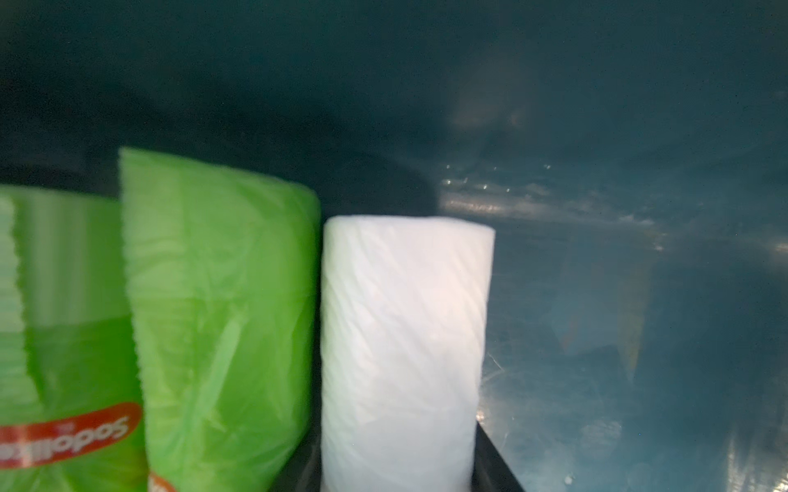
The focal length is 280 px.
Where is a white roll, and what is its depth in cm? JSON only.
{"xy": [406, 270], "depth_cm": 6.0}
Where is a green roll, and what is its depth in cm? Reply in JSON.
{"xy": [234, 370], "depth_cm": 6.0}
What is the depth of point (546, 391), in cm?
11.1
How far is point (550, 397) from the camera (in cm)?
11.1
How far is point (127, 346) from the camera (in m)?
0.06
